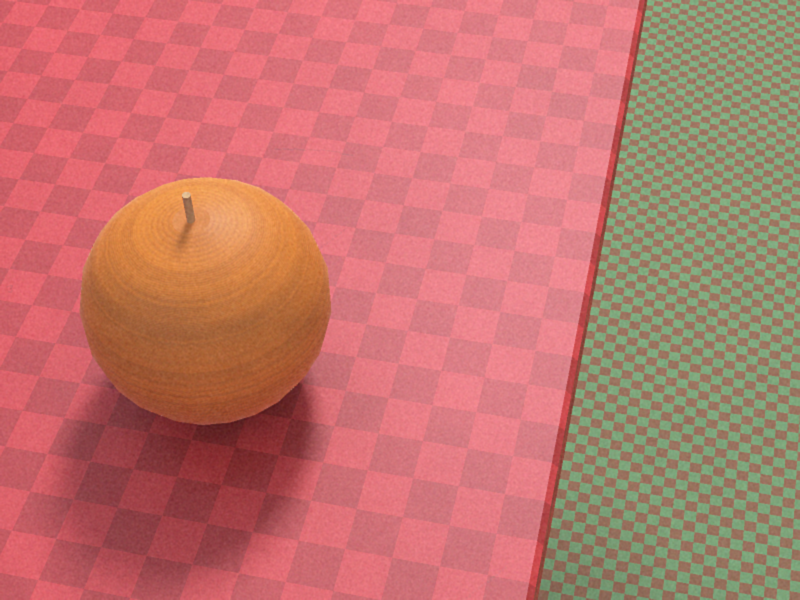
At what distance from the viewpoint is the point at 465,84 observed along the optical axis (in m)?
0.557

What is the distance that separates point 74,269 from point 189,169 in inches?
2.36

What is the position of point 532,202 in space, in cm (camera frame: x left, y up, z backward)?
(-4.7, 3.5, -51.4)

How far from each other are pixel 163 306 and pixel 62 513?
7.7 cm

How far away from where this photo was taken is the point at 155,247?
411mm

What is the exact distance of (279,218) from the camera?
42.6 centimetres

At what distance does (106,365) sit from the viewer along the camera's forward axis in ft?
1.388

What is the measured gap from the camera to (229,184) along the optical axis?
432 millimetres

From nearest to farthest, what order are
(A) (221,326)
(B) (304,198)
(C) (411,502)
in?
(A) (221,326)
(C) (411,502)
(B) (304,198)

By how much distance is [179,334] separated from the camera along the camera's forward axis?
0.405 meters

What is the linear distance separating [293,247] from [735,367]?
45.09 inches

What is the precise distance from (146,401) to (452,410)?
0.315 ft

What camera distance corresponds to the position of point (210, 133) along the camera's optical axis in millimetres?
543

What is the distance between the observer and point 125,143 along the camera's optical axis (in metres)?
0.540

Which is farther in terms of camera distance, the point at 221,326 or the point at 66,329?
the point at 66,329

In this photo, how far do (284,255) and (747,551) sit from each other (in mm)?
1035

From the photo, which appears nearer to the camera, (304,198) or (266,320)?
(266,320)

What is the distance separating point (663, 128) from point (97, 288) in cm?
139.9

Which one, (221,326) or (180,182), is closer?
(221,326)

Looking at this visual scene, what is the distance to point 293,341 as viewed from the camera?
0.420 meters

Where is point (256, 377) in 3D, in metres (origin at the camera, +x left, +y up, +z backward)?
(0.041, -0.022, -0.416)

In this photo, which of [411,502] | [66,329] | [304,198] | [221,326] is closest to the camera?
[221,326]

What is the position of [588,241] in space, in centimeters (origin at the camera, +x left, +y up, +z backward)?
(-6.5, 2.0, -50.1)
